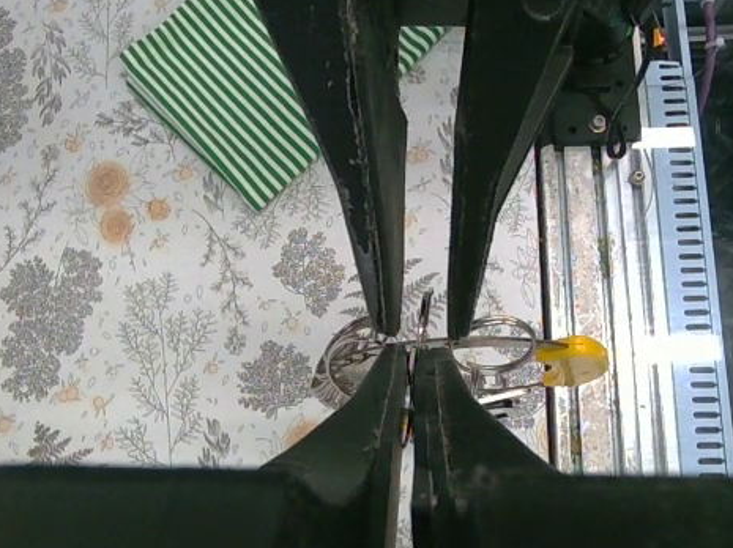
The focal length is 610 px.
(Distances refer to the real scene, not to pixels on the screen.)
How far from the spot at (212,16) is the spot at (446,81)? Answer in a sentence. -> Taking depth into account, the spot at (446,81) and the spot at (212,16) are 21.4 cm apart.
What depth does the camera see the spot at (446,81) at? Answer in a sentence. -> The camera sees the spot at (446,81) at a depth of 52.3 cm.
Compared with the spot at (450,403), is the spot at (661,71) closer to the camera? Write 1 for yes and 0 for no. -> 0
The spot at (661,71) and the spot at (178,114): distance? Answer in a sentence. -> The segment joining the spot at (661,71) and the spot at (178,114) has a length of 41.0 cm.
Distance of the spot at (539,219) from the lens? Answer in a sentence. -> The z-distance from the camera to the spot at (539,219) is 48.9 cm.
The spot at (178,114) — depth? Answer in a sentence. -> The spot at (178,114) has a depth from the camera of 53.8 cm.
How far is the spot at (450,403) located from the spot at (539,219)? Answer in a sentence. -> The actual distance between the spot at (450,403) and the spot at (539,219) is close to 41.5 cm.
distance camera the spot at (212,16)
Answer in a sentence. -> The spot at (212,16) sits 55.0 cm from the camera.
